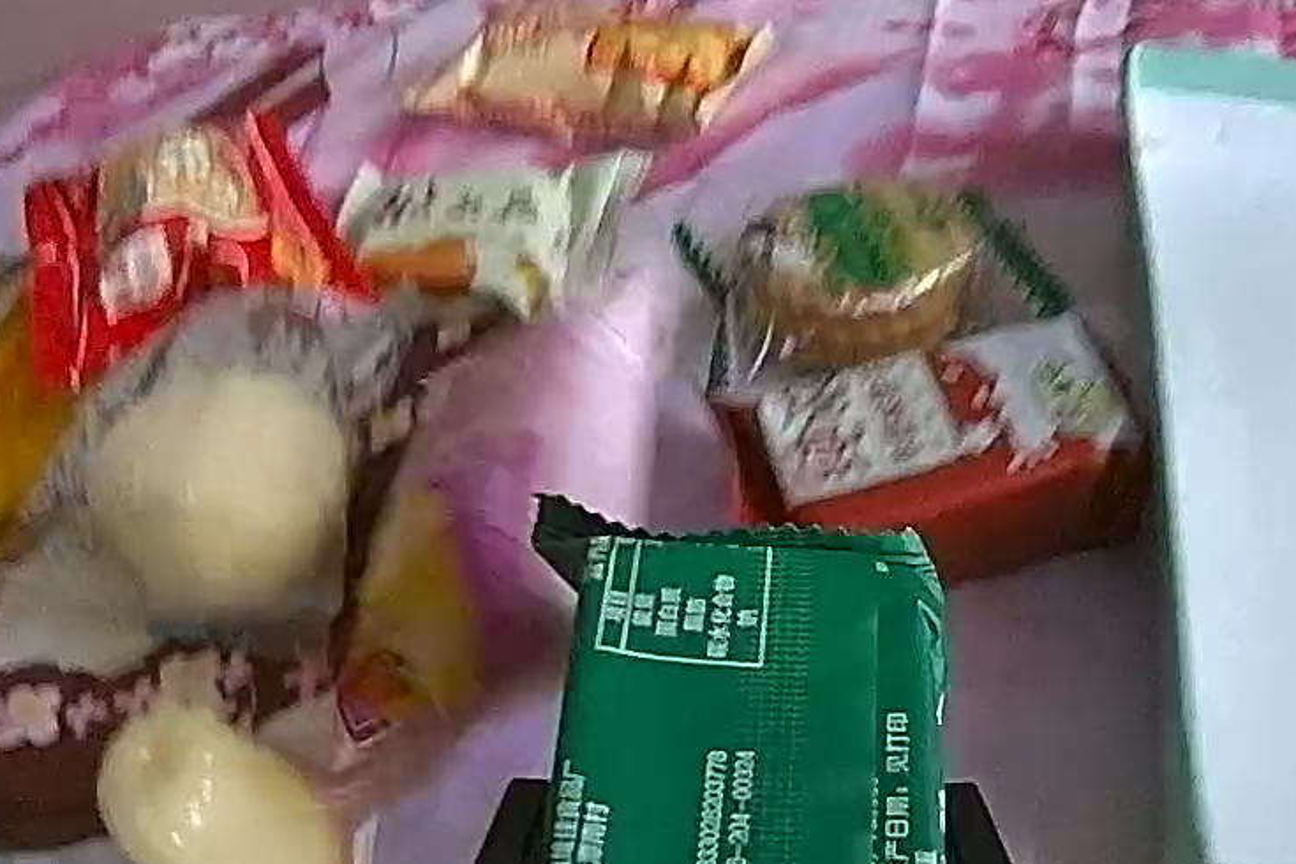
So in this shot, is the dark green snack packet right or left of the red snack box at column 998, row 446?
left
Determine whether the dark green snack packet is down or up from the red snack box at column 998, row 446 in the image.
down
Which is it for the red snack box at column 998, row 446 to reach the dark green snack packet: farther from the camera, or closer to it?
closer
